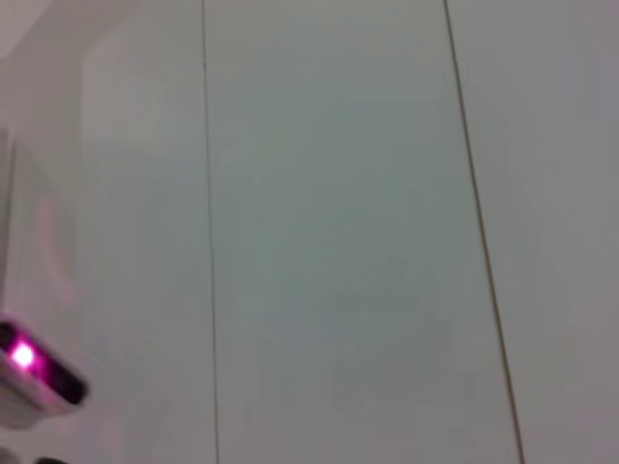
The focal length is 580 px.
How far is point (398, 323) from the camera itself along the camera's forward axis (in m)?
0.514

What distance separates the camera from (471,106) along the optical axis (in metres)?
0.489

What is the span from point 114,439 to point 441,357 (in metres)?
0.488

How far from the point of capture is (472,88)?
49.0 centimetres

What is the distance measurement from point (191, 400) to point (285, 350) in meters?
0.158

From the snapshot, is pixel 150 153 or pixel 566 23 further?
pixel 150 153

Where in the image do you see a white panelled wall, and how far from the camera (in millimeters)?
(338, 243), 569 millimeters

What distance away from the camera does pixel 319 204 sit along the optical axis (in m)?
0.592

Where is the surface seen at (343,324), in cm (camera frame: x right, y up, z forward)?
(2.6, -8.6, 55.3)

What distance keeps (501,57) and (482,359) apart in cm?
24.2

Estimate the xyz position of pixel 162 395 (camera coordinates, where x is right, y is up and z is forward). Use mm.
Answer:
(-186, -197, 715)

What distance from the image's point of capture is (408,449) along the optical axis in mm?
493

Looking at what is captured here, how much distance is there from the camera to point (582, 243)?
1.380 feet

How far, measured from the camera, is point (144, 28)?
867 millimetres

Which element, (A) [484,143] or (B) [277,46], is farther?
(B) [277,46]

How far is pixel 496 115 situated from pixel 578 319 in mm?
170

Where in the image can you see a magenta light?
(23, 355)

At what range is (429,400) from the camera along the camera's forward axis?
486mm
